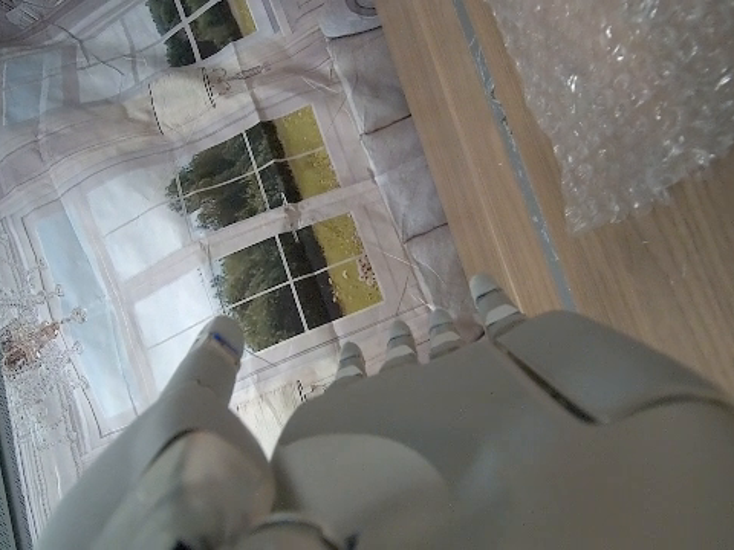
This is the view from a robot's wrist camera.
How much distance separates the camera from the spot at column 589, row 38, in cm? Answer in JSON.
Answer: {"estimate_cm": 18.9}
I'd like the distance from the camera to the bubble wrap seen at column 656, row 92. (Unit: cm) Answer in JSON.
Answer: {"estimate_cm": 16.3}
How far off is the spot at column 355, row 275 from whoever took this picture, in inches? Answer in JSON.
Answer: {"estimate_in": 20.8}
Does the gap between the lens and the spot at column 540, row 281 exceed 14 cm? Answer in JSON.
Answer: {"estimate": true}
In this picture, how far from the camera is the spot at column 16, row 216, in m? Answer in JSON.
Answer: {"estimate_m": 0.570}
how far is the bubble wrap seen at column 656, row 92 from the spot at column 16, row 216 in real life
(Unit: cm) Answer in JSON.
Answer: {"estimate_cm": 86.2}
